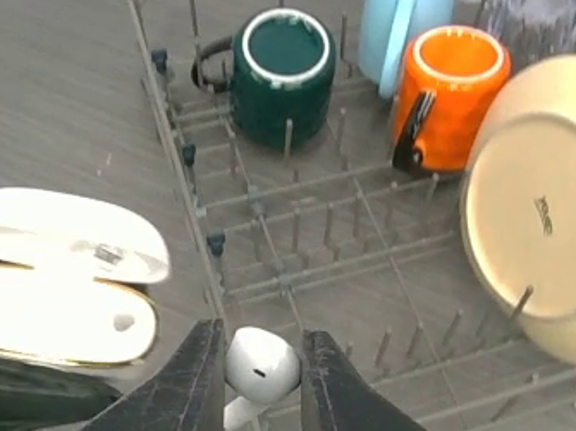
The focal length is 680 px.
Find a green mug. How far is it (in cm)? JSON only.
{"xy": [277, 84], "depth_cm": 51.6}
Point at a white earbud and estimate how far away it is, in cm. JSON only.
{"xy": [262, 363], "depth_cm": 14.4}
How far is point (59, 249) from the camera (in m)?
0.16
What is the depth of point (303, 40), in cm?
53.0
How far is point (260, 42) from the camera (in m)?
0.53
